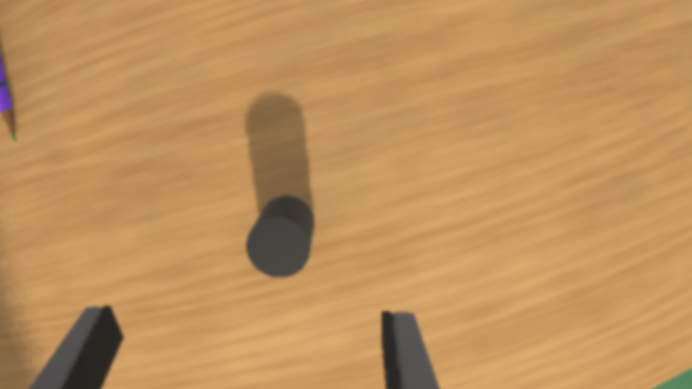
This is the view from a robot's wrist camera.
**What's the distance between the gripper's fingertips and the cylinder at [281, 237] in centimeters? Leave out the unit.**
8.9

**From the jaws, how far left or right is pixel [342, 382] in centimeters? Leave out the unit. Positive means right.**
+2.0

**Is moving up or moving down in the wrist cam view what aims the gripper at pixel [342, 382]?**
down

